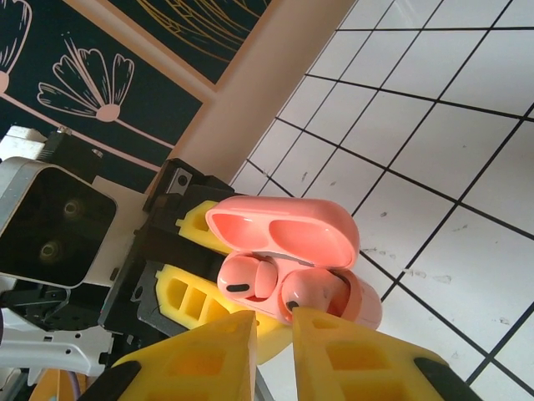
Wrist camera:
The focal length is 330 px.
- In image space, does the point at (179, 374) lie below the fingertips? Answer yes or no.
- Yes
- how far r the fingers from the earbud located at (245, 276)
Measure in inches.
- 1 in
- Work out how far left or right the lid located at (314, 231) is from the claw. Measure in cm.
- 1 cm right
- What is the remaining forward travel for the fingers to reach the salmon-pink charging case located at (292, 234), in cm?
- 2 cm
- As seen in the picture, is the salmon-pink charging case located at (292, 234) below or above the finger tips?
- Above
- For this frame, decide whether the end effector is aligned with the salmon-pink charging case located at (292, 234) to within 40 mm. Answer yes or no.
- Yes
